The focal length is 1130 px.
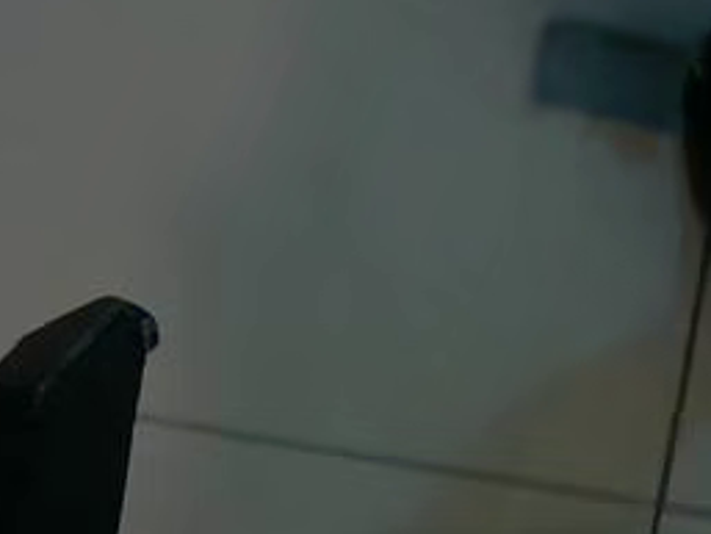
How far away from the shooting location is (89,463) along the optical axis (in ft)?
0.309

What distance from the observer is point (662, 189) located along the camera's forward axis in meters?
0.623

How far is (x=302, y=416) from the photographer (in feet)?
2.371

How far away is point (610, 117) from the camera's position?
2.010 feet

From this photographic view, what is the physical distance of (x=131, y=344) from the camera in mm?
108
